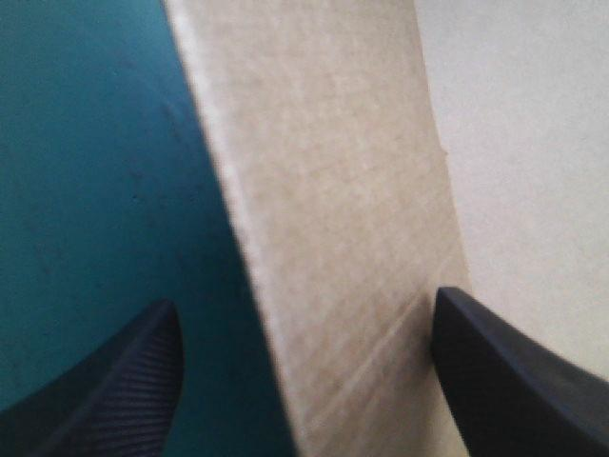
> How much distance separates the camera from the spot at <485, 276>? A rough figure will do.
19 centimetres
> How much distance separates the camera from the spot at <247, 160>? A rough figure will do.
7 centimetres
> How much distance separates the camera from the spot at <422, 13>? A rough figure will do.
18 centimetres
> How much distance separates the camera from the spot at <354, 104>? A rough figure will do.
11 centimetres
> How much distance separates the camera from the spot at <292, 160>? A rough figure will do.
9 centimetres
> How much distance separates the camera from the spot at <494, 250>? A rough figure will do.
19 centimetres
